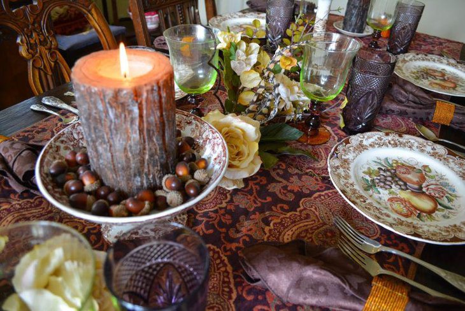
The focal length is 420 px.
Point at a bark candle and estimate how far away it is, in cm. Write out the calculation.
Pixel: (127, 116)
Edges: (116, 50), (140, 188)
Apparent size = √((140 − 116)² + (188 − 50)²) = 140 px
Physical size ≈ 13.9 cm
Distance = focal length × physical size / apparent size = 420 × 13.9 / 140 = 41.7 cm
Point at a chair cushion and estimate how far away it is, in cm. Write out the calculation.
Pixel: (85, 38)
Edges: (58, 44), (125, 29)
Apparent size = √((125 − 58)² + (44 − 29)²) = 69 px
Physical size ≈ 26.9 cm
Distance = focal length × physical size / apparent size = 420 × 26.9 / 69 = 163.7 cm
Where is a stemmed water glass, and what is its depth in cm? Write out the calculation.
Pixel: (324, 77)
Edges: (309, 143), (333, 34)
Apparent size = √((333 − 309)² + (143 − 34)²) = 112 px
Physical size ≈ 16.9 cm
Distance = focal length × physical size / apparent size = 420 × 16.9 / 112 = 63.4 cm
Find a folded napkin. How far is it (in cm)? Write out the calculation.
Pixel: (318, 276)
Edges: (240, 259), (462, 309)
Apparent size = √((462 − 240)² + (309 − 259)²) = 228 px
Physical size ≈ 22.5 cm
Distance = focal length × physical size / apparent size = 420 × 22.5 / 228 = 41.4 cm
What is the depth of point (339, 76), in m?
0.63
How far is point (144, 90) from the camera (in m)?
0.40
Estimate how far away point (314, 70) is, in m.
0.64
